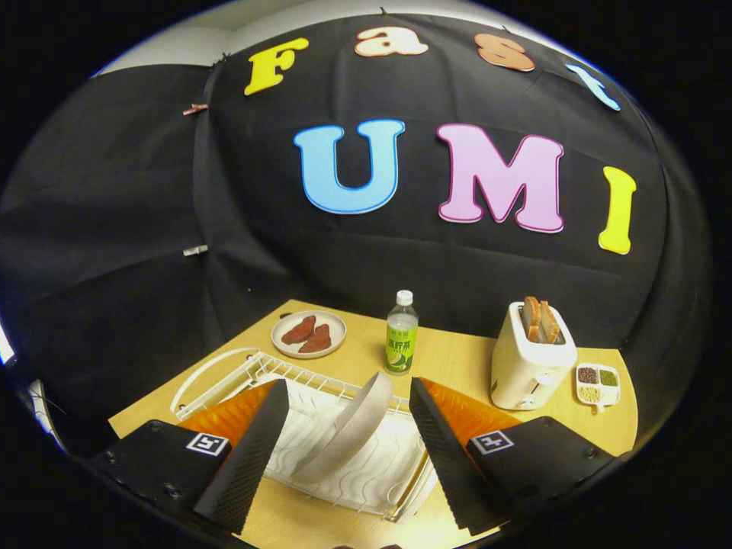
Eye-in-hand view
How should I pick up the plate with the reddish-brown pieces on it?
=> Keep it level, holding the rim
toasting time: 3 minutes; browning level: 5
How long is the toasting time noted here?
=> The toasting time is 3 minutes.
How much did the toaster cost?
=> I can't tell the toaster's price from the photo.
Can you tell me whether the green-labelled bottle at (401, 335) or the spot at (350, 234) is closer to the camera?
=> Of the green-labelled bottle at (401, 335) and the spot at (350, 234), the lower depth value goes to the green-labelled bottle at (401, 335).
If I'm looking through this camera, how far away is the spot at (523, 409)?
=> The camera is separated from the spot at (523, 409) by 32.4 centimetres.
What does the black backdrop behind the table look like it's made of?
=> Dark fabric
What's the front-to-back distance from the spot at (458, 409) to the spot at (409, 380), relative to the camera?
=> Depth-wise, the spot at (409, 380) exceeds the spot at (458, 409) by 37.8 centimetres.
